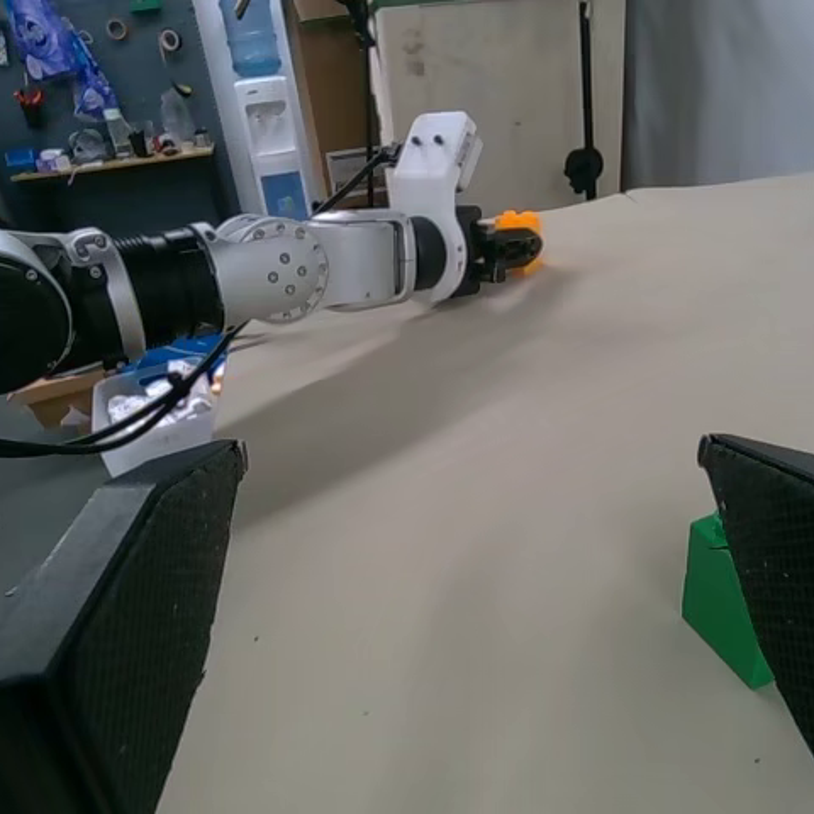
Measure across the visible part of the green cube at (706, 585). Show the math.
True size ≈ 4.2 cm
Opposite edges: (690, 536), (737, 676)
Size in the image = √((737 - 690)² + (676 - 536)²) = 148 px
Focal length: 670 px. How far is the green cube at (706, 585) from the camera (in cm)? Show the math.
Depth = focal length × true size / size in the image = 670 × 4.2 / 148 = 19.0 cm
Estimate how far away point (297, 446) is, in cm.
33.5
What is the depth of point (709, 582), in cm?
18.9
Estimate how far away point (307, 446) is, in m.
0.33
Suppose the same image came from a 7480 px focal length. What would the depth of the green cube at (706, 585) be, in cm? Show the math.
Depth = focal length × true size / size in the image = 7480 × 4.2 / 148 = 212.3 cm
